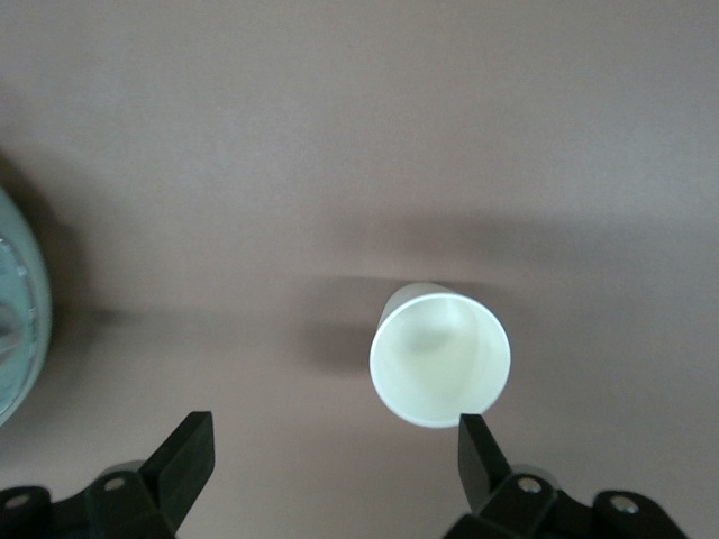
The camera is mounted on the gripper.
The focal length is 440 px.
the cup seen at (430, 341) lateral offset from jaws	59 millimeters to the right
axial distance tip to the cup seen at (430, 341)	153 millimeters
